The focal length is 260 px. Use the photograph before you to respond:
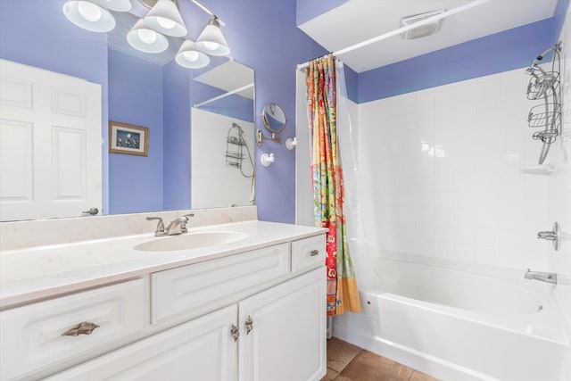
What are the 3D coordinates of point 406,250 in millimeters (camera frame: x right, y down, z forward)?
(1158, 573, 2512)

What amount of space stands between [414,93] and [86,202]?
265cm

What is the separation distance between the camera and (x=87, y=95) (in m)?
1.05

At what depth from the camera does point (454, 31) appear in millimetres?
2080

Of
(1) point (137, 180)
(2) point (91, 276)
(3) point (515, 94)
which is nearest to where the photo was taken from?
(2) point (91, 276)

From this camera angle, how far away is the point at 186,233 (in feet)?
4.03

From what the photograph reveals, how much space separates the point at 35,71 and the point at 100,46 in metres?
0.27

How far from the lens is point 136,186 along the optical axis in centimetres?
120

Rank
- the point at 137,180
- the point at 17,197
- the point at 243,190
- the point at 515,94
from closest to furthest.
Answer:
the point at 17,197 < the point at 137,180 < the point at 243,190 < the point at 515,94

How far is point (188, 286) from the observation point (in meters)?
0.79

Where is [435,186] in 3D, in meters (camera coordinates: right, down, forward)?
(1.36, -0.03, 2.37)

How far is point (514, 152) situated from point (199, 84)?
233 cm

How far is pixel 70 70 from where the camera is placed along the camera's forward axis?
3.32 ft

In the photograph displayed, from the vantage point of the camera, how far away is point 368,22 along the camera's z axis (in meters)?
2.02

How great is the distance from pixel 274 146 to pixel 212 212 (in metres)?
0.66

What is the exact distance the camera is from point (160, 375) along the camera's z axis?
0.73 meters

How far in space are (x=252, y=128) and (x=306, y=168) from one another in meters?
0.57

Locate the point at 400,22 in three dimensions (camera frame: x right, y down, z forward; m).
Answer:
(0.87, -1.28, 2.00)

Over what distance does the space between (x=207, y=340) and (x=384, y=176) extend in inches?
90.4

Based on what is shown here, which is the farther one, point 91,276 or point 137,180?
point 137,180

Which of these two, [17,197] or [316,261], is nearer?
[17,197]

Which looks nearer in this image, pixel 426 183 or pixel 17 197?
pixel 17 197

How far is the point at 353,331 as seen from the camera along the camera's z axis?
186cm
